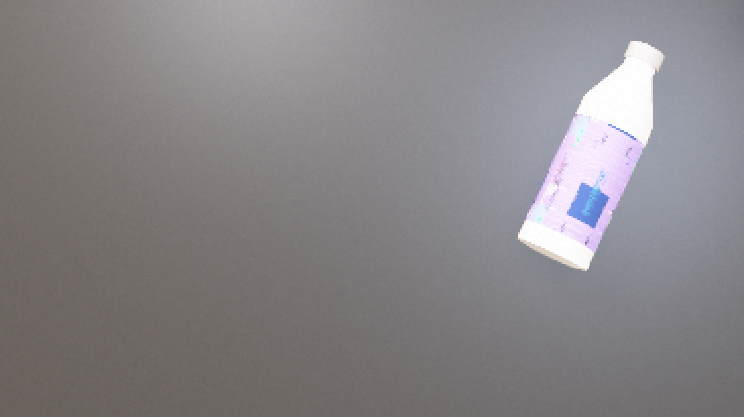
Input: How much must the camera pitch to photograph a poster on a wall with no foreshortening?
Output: 86°
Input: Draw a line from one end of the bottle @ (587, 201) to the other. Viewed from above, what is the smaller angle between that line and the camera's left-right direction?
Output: 64°
